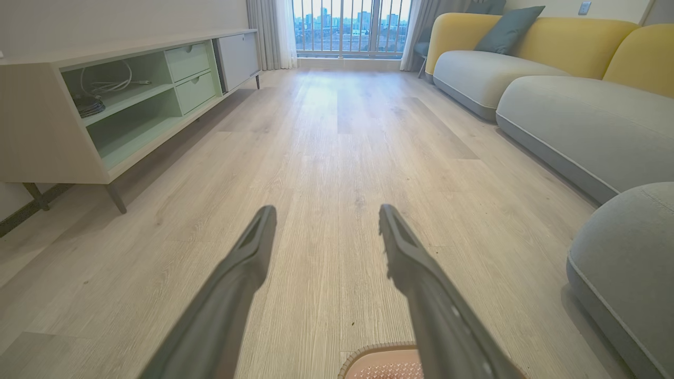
> how far away is the long low cabinet at (105, 105) from the spot at (478, 169)
Round it.
60 inches
> Depth check: which is nearer the camera, the spot at (364, 32) or the long low cabinet at (105, 105)?
the long low cabinet at (105, 105)
> Order the spot at (420, 37) and the spot at (80, 149) by distance to the camera: which is closest?
the spot at (80, 149)
> Would you say the spot at (257, 123) is behind the spot at (276, 351), depth-wise, from the camera's view? Answer yes or no.
yes
> Looking at this photo, what's the depth of the spot at (108, 132)? Round it.
42 inches
> Could you estimate how far the spot at (478, 169) is from the camera? Round it.
48 inches
